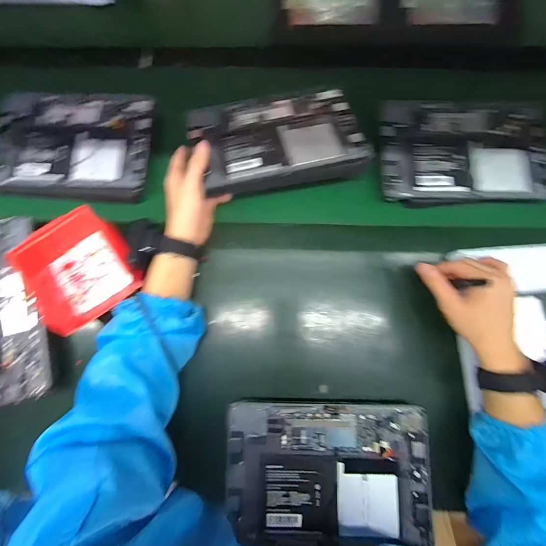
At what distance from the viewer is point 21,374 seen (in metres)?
0.376

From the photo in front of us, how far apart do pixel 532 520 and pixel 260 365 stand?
1.376 feet

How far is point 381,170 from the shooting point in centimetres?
41.9

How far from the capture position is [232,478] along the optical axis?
1.173ft

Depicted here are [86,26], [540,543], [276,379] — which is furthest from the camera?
[86,26]

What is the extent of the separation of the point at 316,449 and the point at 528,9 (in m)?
1.329

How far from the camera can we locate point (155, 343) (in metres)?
0.343

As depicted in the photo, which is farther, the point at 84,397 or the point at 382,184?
the point at 382,184

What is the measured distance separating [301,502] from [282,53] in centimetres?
67.9

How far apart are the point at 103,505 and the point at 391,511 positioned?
33.1 cm

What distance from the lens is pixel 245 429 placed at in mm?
364

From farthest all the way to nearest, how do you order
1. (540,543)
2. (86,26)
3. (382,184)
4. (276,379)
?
(86,26), (276,379), (382,184), (540,543)

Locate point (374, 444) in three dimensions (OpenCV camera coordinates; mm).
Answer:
(132, 222, 362)

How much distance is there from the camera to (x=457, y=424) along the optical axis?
0.401m

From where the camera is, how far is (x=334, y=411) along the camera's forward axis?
368 mm

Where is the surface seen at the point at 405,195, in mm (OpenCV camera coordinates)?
(203, -119, 424)

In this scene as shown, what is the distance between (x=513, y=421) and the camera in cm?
31.4

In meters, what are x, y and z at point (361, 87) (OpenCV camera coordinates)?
(0.157, -0.328, 0.489)

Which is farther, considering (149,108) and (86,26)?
(86,26)

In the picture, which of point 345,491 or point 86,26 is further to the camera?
point 86,26

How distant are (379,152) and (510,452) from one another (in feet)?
1.345

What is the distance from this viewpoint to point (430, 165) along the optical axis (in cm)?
42.9

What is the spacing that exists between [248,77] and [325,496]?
0.649 metres
